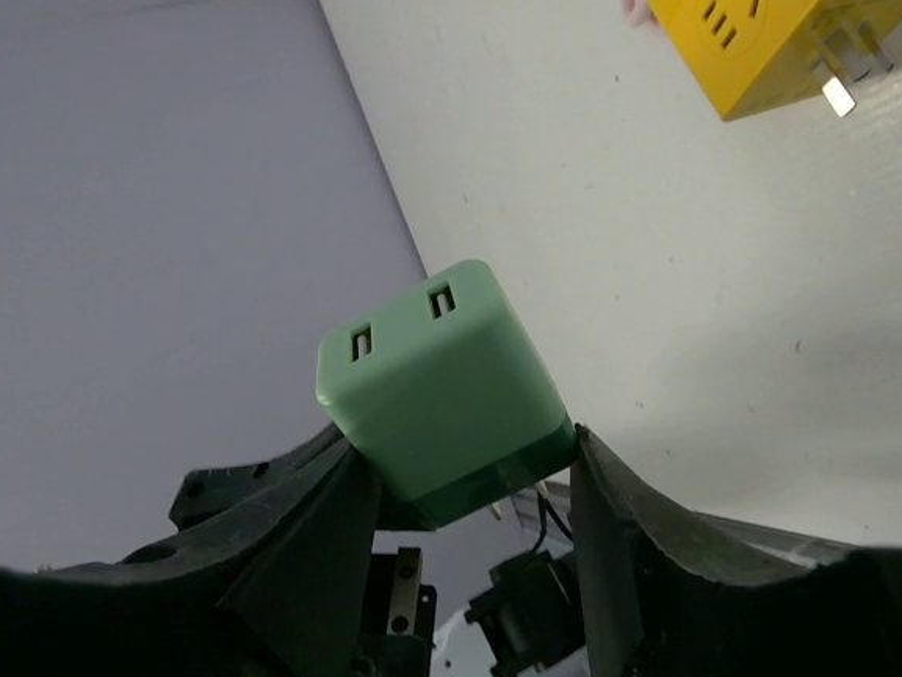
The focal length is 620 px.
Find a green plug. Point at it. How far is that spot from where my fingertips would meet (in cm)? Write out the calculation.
Where the fingertips would meet: pixel (474, 446), depth ≈ 14.9 cm
Green plug: pixel (437, 384), depth ≈ 11.6 cm
Ahead = object depth - fingertip depth = 11.6 - 14.9 = -3.3 cm
Right of the fingertips ≈ -0.6 cm
Down from the fingertips ≈ -1.6 cm
Total distance = sqrt(ahead^2 + right^2 + down^2) = sqrt((-3.3)^2 + (-0.6)^2 + (-1.6)^2) = 3.7 cm
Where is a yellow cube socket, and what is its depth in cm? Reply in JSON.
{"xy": [760, 52], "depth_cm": 19.7}
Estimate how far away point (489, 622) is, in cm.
48.0
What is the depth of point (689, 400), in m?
0.399
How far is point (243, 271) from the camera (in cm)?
75.7
